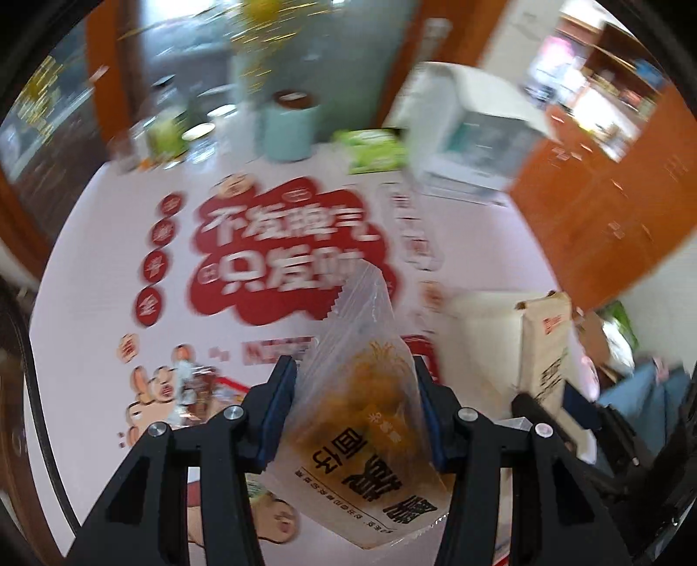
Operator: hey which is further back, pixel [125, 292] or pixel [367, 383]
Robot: pixel [125, 292]
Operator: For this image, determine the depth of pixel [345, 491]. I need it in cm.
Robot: roughly 8 cm
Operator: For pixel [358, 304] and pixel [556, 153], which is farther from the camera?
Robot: pixel [556, 153]
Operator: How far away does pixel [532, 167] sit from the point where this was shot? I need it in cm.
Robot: roughly 155 cm
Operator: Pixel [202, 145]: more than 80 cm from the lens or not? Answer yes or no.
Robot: no
